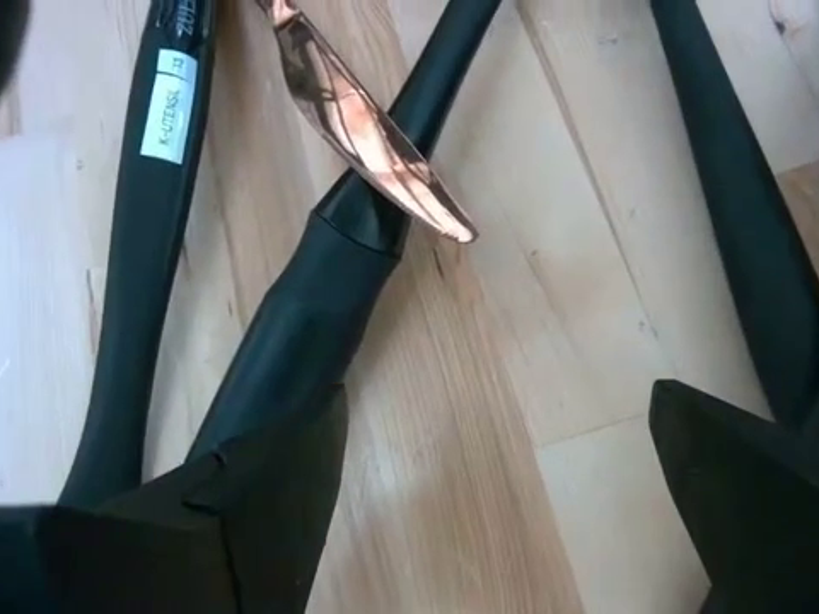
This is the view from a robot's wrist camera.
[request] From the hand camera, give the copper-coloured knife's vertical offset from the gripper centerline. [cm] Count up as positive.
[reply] +5.1
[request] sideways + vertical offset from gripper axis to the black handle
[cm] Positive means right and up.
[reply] -4.8, +0.2
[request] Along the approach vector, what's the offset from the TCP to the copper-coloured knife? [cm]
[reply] 6.9
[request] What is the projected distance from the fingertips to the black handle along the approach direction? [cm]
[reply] 4.6
